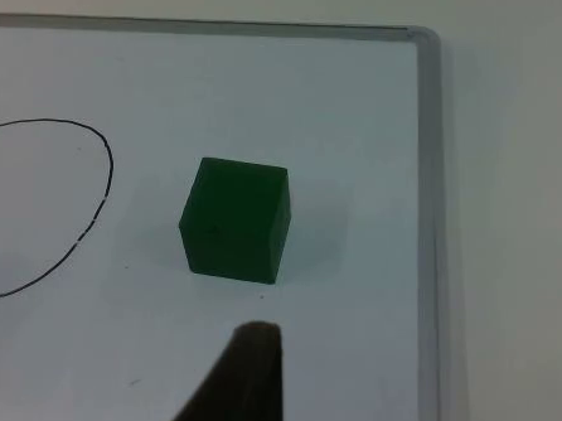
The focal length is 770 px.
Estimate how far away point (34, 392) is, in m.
0.393
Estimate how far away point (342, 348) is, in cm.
40.3
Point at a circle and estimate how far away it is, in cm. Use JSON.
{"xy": [11, 208], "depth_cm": 47.4}
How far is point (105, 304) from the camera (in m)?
0.426
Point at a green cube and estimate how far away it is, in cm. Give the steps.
Position in the image: (236, 218)
Opposite edges: (225, 278), (244, 162)
Size in pixels = √((244 - 225)² + (278 - 162)²) = 118 px
True size ≈ 6.5 cm
Distance from the camera = focal length × true size / size in pixels = 770 × 6.5 / 118 = 42.4 cm
